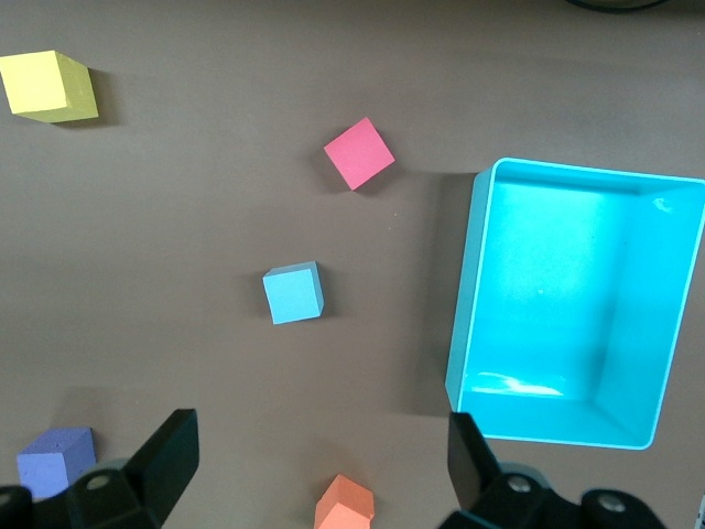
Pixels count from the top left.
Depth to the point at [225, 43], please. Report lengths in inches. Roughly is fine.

20 inches

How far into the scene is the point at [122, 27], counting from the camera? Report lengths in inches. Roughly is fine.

20 inches

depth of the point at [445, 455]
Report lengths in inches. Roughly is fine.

24 inches

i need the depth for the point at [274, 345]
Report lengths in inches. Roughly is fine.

23 inches

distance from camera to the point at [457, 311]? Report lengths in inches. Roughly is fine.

22 inches

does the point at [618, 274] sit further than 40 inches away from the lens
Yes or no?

No

